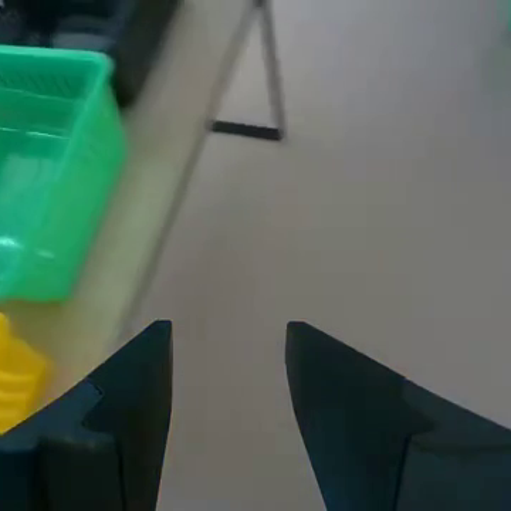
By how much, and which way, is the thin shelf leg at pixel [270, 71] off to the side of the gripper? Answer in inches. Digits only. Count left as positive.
-2.4
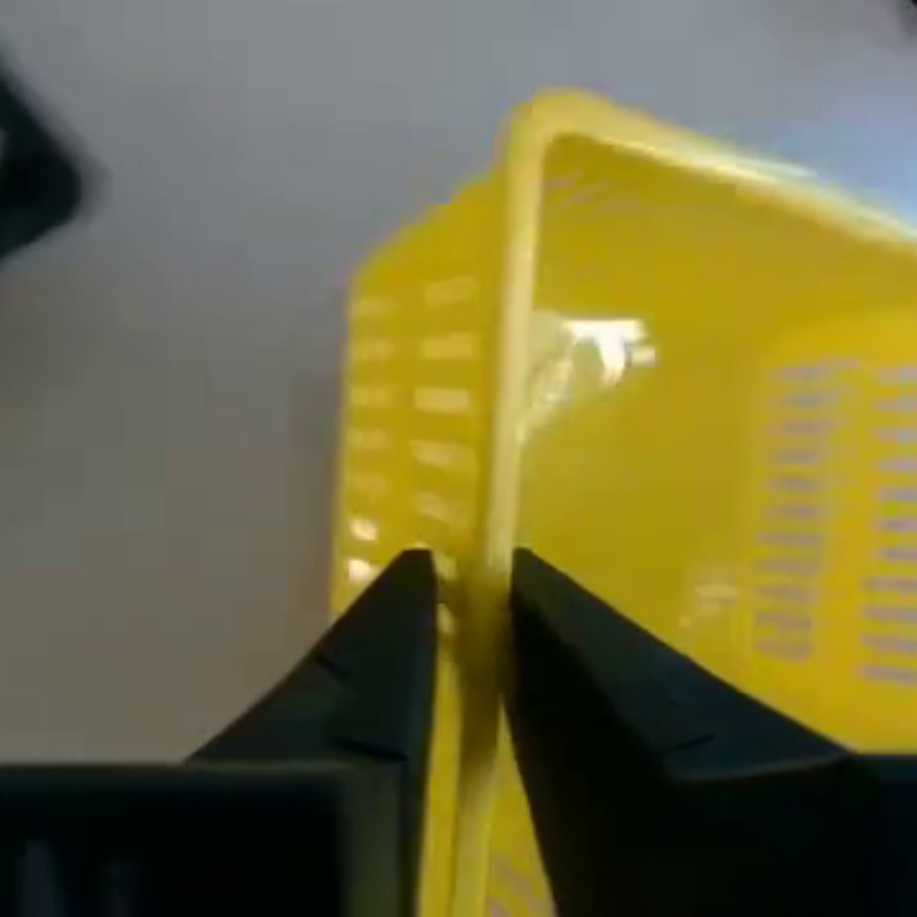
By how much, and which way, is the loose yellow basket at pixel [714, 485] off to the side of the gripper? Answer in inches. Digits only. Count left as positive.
-2.3
